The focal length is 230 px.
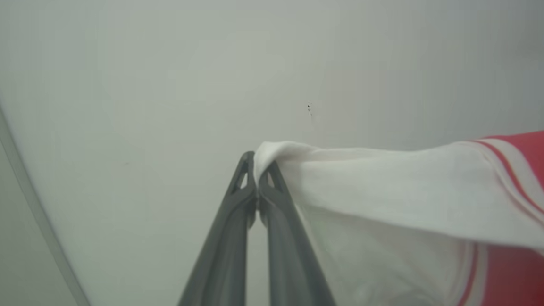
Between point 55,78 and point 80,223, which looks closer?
point 55,78

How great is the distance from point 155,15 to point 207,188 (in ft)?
1.238

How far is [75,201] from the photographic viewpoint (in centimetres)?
51.1

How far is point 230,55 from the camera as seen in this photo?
1.538ft

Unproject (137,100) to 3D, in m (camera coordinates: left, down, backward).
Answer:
(0.287, -0.111, -0.477)

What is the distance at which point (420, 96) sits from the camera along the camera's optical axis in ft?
1.658

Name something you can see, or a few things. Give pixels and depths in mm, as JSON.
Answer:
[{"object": "pale wall", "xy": [153, 74], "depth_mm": 470}]

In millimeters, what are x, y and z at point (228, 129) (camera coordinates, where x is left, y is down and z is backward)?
(95, -50, -498)

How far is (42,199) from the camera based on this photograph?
1.645 ft

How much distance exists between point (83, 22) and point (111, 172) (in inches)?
12.57

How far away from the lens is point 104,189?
508mm

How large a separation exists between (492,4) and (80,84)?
35.46 inches

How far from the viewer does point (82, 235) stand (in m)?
0.532

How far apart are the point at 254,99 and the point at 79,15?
1.309 feet

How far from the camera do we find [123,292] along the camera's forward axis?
0.597 m

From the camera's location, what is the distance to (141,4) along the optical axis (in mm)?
440

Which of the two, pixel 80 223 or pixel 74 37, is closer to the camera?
pixel 74 37
